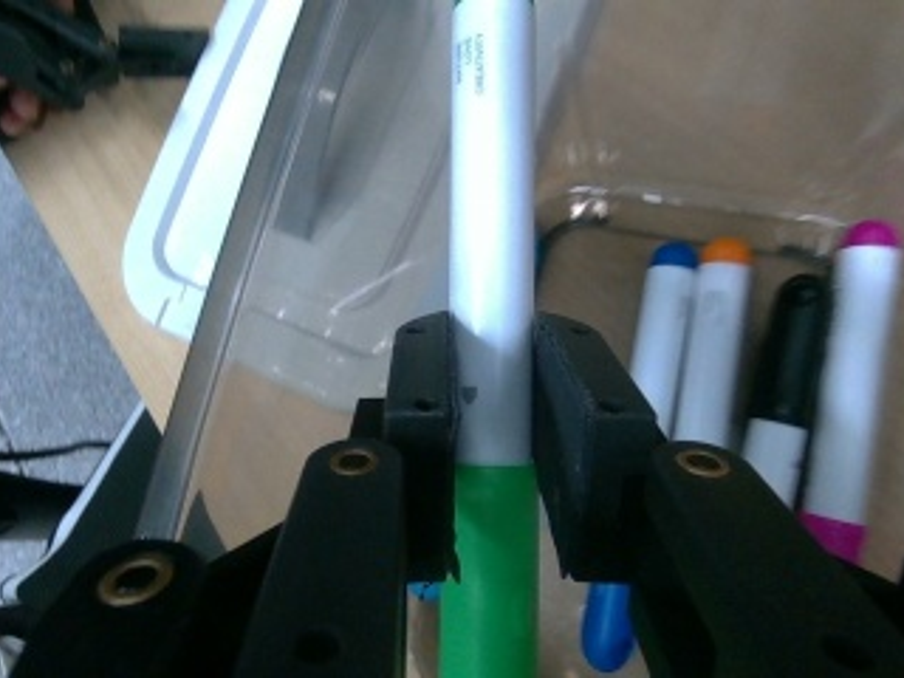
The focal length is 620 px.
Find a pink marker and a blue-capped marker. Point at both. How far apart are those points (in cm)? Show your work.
Pink marker: pixel (865, 272), depth ≈ 18.1 cm
Blue-capped marker: pixel (608, 639), depth ≈ 18.7 cm
Gap across the image ≈ 13.5 cm
Depth gap = 18.7 − 18.1 = 0.6 cm
Distance = √(gap across the image² + depth gap²) = √(13.5² + 0.6²) = 13.5 cm
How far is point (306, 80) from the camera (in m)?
0.12
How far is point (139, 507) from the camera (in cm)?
32.0
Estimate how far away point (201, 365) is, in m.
0.11
